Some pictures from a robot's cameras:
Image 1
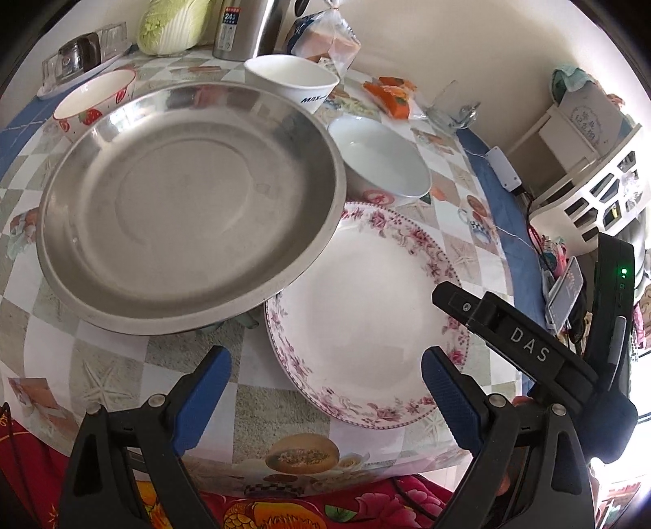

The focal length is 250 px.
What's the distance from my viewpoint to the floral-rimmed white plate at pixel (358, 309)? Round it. 20 cm
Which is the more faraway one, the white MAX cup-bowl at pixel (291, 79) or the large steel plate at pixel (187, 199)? the white MAX cup-bowl
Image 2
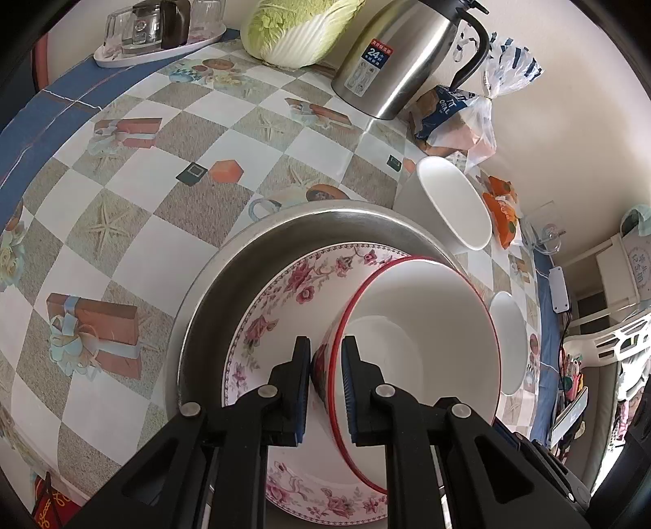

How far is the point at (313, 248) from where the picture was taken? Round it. 14 cm
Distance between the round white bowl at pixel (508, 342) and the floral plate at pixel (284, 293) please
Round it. 28 cm
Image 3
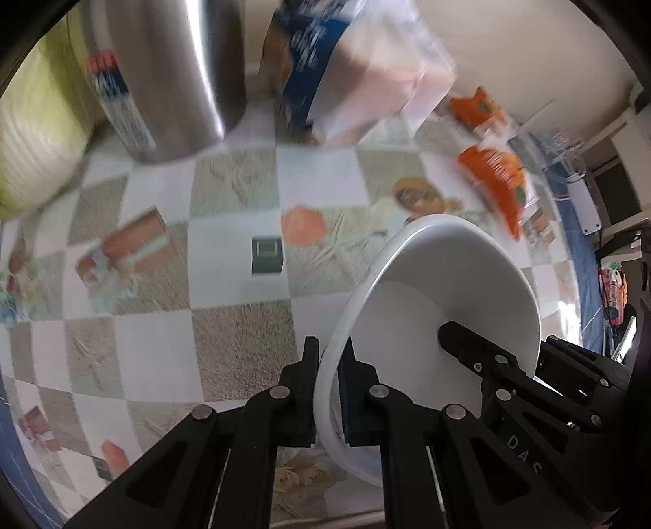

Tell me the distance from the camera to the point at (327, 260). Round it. 17 cm
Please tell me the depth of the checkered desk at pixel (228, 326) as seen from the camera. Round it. 15 cm
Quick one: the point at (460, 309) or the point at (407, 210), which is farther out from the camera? the point at (407, 210)
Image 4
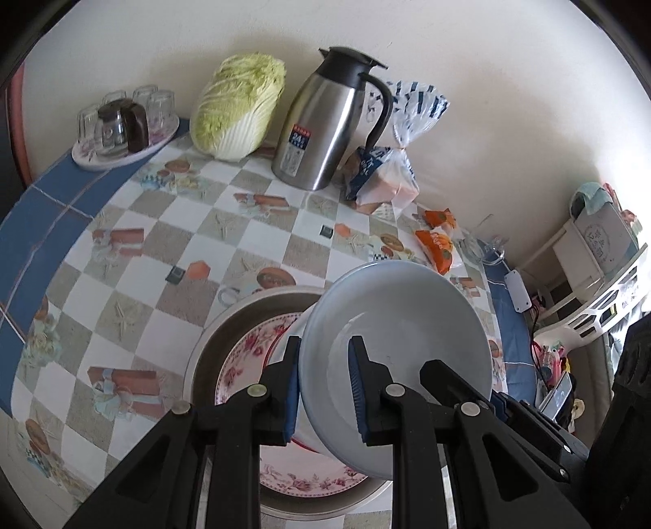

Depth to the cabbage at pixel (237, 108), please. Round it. 31 cm
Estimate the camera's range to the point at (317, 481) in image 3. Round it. 14 cm
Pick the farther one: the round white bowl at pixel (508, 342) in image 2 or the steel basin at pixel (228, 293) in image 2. the round white bowl
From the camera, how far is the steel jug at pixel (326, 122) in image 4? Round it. 35 cm
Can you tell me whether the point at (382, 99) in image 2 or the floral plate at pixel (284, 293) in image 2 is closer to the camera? the floral plate at pixel (284, 293) in image 2
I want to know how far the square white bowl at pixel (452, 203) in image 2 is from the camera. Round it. 27 cm
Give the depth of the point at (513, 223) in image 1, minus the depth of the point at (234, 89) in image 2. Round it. 16 cm
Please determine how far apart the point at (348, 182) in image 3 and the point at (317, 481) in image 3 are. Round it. 23 cm
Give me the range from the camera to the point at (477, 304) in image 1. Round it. 13 cm
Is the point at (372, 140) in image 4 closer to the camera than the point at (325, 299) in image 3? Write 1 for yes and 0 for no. 0
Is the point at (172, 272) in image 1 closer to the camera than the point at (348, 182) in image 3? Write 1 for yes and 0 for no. 1
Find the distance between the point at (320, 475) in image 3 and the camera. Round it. 14 cm
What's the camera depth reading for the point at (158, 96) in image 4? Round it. 33 cm
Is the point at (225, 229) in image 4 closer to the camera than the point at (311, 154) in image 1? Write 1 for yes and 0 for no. 0
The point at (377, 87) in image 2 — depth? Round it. 28 cm
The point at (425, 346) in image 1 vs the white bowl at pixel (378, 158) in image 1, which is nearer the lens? the point at (425, 346) in image 1
